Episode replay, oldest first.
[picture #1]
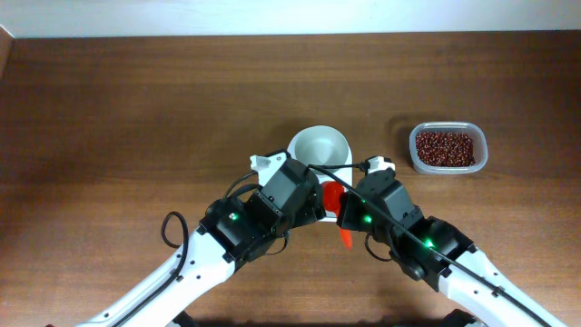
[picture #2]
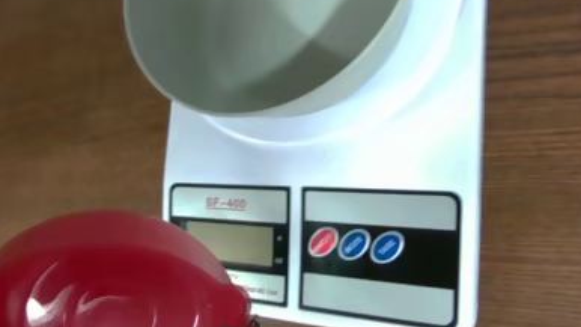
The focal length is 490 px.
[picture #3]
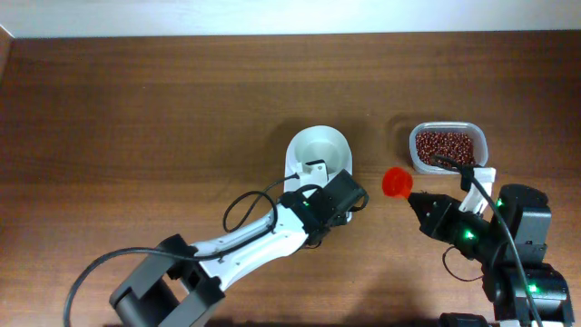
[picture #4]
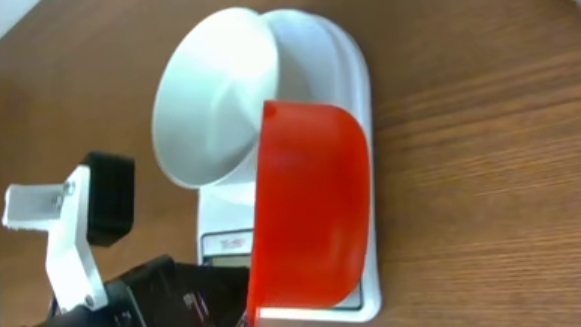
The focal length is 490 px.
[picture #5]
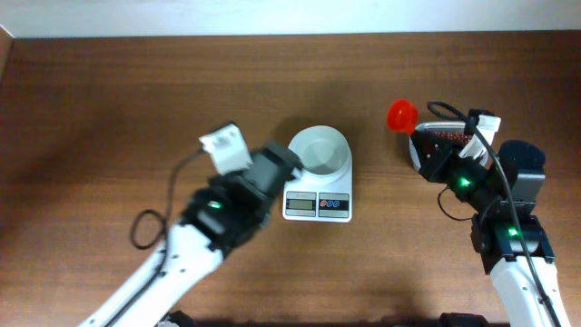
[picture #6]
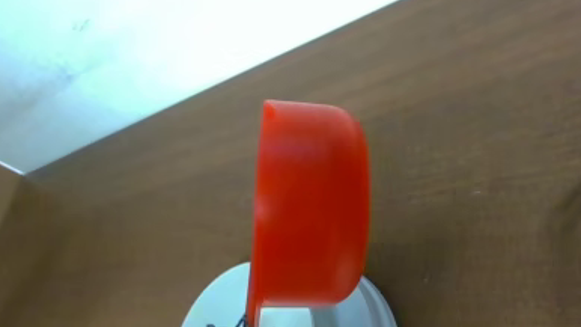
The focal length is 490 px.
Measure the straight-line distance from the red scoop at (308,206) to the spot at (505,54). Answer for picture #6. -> 36.4 centimetres
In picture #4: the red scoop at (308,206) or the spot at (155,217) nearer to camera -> The red scoop at (308,206)
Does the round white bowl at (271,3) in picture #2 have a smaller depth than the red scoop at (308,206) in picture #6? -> Nope
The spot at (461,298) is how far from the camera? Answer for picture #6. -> 32.5 centimetres
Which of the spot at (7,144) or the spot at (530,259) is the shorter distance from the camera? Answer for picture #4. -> The spot at (530,259)
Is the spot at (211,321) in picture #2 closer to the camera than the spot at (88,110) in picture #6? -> Yep
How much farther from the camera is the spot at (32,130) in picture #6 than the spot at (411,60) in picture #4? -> 53.2 centimetres
